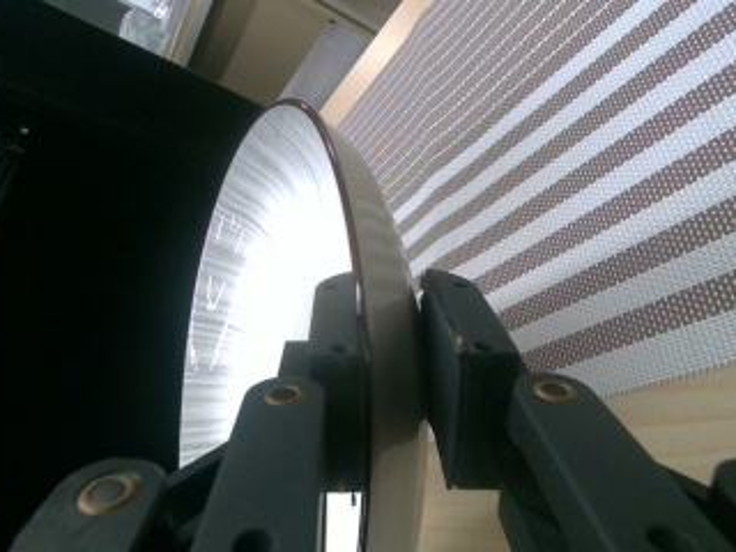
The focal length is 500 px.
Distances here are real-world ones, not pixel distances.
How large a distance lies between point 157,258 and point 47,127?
46.9 centimetres

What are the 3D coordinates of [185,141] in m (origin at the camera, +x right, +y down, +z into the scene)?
(-0.540, -0.397, 1.449)

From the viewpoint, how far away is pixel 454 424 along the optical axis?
0.076 meters

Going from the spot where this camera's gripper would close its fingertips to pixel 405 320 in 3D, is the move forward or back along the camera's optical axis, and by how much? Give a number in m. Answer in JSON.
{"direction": "back", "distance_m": 0.021}

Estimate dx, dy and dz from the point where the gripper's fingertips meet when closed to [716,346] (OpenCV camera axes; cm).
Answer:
(10.2, 1.5, 4.3)

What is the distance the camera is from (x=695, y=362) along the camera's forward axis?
159mm

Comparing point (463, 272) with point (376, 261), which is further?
point (463, 272)

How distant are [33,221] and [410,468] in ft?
5.008

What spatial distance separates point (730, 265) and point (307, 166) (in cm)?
14.2

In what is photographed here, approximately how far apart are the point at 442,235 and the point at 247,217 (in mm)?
119

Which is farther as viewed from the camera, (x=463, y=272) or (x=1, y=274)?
(x=1, y=274)

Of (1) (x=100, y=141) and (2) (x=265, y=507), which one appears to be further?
(1) (x=100, y=141)

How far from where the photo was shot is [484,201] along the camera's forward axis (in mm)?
263

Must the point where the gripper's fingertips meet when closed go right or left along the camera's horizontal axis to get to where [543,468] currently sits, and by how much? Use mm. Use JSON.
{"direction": "right", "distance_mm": 17}

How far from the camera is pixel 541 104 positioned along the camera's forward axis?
245mm

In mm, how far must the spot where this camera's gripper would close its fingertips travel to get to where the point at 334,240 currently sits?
85

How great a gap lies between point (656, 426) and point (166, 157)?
1519 mm

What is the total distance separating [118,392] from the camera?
132.3 cm

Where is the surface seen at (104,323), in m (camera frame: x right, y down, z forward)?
(-0.728, 0.130, 1.345)

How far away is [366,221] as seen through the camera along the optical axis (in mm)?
95

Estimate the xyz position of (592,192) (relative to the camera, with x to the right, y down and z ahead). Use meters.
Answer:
(0.091, -0.034, 0.207)

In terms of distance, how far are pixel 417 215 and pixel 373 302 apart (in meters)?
0.231

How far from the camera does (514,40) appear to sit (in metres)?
0.276

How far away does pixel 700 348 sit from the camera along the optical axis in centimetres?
15.9

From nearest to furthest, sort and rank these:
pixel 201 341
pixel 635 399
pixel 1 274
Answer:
1. pixel 635 399
2. pixel 201 341
3. pixel 1 274

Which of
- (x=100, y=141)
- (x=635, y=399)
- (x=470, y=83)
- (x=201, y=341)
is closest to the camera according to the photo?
(x=635, y=399)

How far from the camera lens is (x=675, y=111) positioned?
18.6cm
